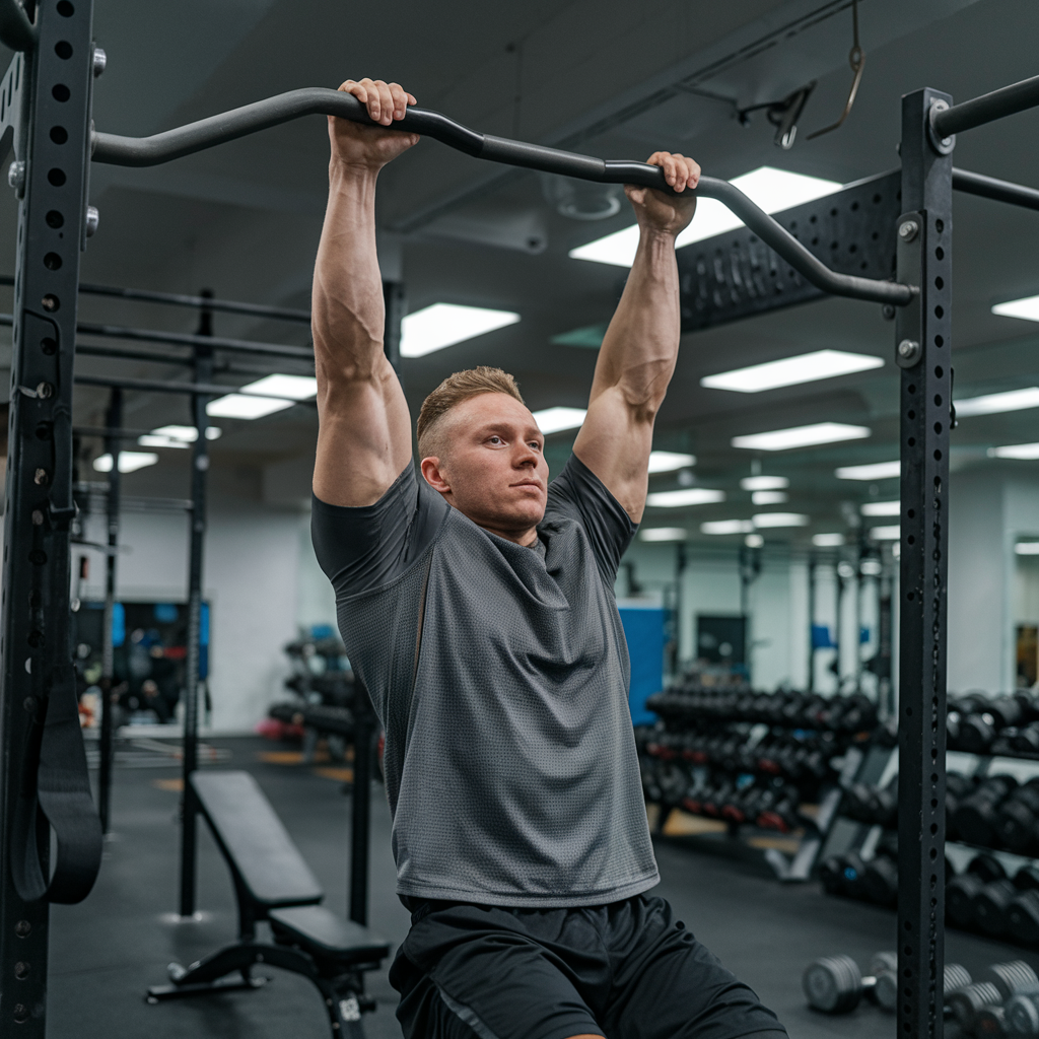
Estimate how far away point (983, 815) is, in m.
4.553
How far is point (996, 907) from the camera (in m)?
4.316
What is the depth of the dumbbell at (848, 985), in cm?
355.7
